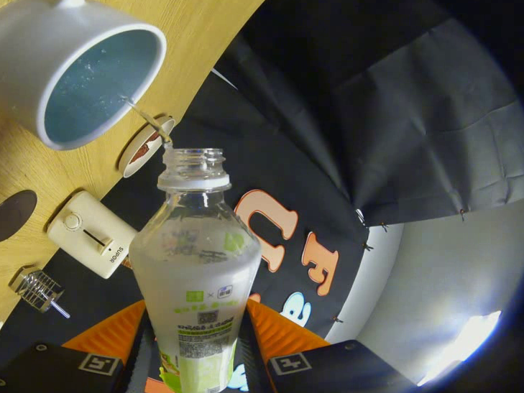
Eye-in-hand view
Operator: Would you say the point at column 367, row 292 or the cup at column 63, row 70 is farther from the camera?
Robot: the point at column 367, row 292
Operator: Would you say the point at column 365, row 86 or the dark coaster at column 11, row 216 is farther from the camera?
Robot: the point at column 365, row 86
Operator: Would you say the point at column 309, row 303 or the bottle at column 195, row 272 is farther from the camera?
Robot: the point at column 309, row 303
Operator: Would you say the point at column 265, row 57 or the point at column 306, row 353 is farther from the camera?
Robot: the point at column 265, row 57
